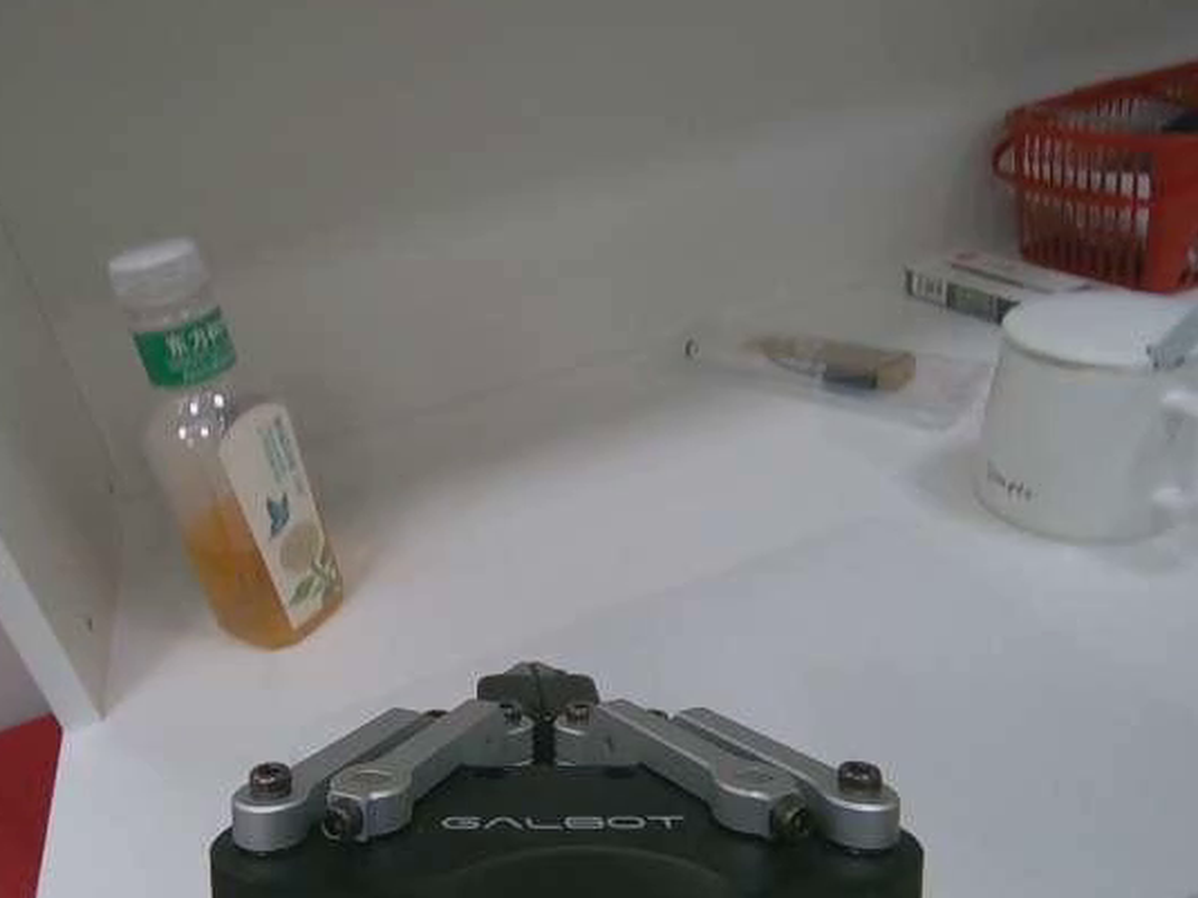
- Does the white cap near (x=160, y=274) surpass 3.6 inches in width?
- No
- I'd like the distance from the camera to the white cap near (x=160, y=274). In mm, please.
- About 377 millimetres
